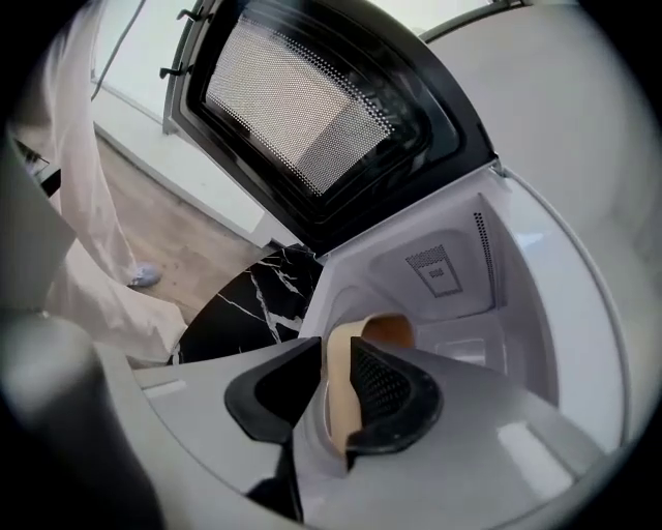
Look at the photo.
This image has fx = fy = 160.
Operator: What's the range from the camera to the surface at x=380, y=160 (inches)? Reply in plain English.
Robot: Approximately 5.0 in.
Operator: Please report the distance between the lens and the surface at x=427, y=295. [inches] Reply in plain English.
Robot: Roughly 10.7 in from the viewpoint.
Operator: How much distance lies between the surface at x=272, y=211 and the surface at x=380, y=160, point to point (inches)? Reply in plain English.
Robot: approx 5.9 in
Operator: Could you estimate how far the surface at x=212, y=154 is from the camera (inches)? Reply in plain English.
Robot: That's 6.2 in.
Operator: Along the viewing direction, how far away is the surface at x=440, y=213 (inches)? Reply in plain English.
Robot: About 4.9 in from the camera.
